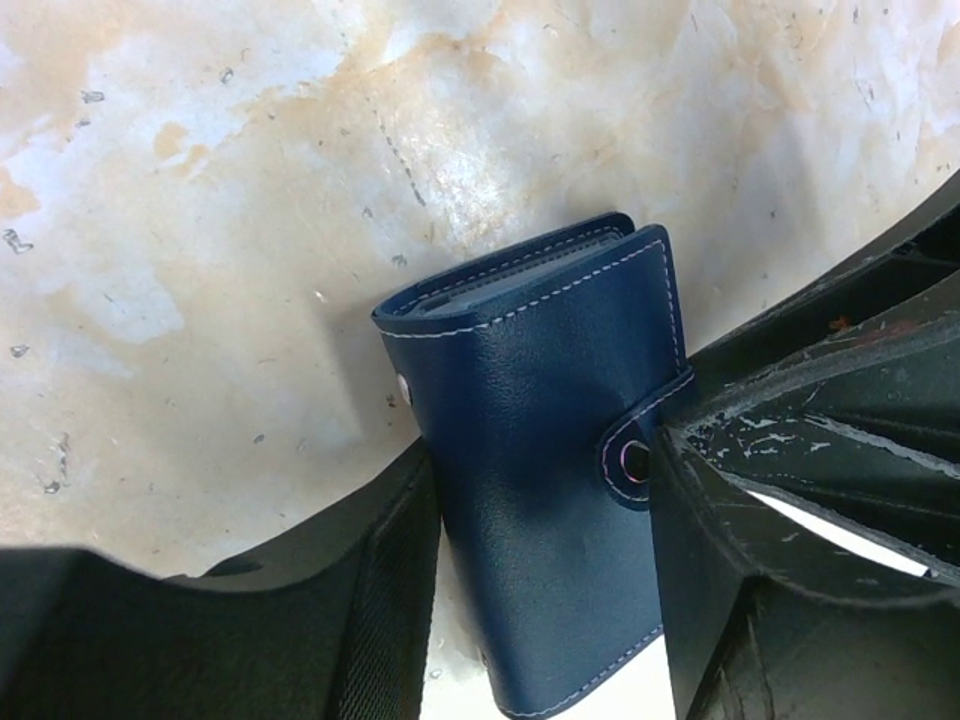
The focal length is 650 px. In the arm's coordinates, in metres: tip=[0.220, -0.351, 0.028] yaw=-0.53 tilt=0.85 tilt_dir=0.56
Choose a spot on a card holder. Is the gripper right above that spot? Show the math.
Card holder: pixel (534, 338)
Going straight down, the gripper lands at: (552, 444)
Error right in the image ≈ -0.011 m
Error up in the image ≈ 0.026 m
Image right, in the arm's axes = (cos(yaw), sin(yaw)) = (cos(-0.53), sin(-0.53)) = (0.863, -0.506)
Image up, in the arm's axes = (-sin(yaw), cos(yaw)) = (0.506, 0.863)
Move = error right * image right + error up * image up = -0.011 * (0.863, -0.506) + 0.026 * (0.506, 0.863) = (0.004, 0.028) m
New position = tip + move = (0.220, -0.351) + (0.004, 0.028) = (0.224, -0.323) m
Length of the move = sqrt(0.004^2 + 0.028^2) = 0.028 m
Lined up (within 0.02 m)? 0.028 >= 0.02, so no
